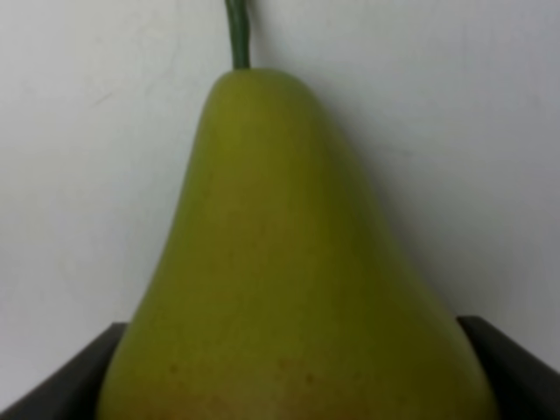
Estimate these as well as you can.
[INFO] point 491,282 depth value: 5.0 inches
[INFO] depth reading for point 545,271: 4.9 inches
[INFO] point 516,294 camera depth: 5.0 inches
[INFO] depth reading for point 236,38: 4.3 inches
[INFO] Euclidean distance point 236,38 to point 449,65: 1.8 inches
